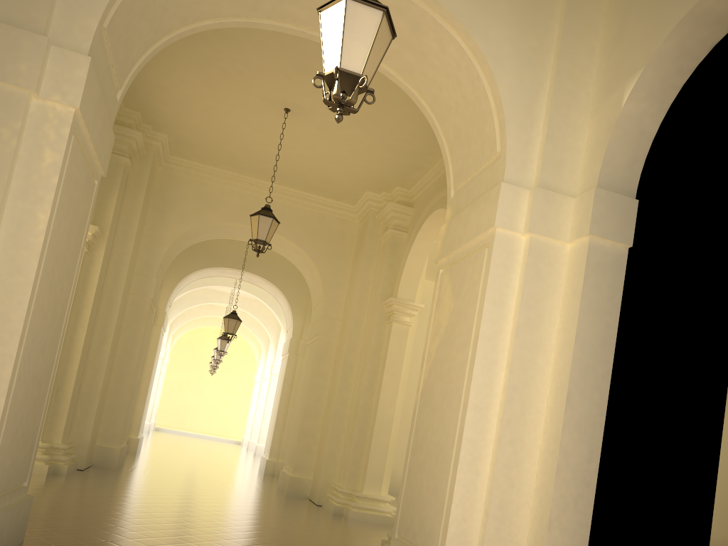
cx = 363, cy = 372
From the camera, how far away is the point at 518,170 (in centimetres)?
575

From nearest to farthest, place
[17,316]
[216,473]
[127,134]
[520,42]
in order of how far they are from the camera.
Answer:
[17,316] < [520,42] < [127,134] < [216,473]

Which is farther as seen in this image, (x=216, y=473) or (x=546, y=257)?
(x=216, y=473)

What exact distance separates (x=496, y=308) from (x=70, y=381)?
27.0 ft

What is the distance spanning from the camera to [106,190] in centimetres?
1118

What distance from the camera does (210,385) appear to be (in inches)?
1539

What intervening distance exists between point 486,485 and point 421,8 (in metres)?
4.44

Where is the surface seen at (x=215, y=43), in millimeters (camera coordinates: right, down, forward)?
(-2097, -4650, 8810)

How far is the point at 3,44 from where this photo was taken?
4.54m

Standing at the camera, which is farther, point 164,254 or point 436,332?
point 164,254

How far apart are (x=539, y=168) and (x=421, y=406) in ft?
8.54

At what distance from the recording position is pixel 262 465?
726 inches

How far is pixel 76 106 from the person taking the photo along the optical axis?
474cm

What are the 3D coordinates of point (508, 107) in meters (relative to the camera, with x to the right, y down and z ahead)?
(1.34, -2.45, 5.76)

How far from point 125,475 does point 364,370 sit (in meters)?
5.01

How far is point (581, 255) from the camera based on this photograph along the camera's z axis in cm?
551

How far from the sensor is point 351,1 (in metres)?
3.55

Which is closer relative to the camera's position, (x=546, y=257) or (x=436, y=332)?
(x=546, y=257)

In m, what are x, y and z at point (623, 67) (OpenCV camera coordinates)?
(2.28, -2.67, 5.46)

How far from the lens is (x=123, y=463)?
1383cm

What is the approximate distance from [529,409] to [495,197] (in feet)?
6.45

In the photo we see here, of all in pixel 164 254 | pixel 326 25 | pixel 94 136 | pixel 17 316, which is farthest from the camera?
pixel 164 254

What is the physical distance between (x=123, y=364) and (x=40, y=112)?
8.61 metres
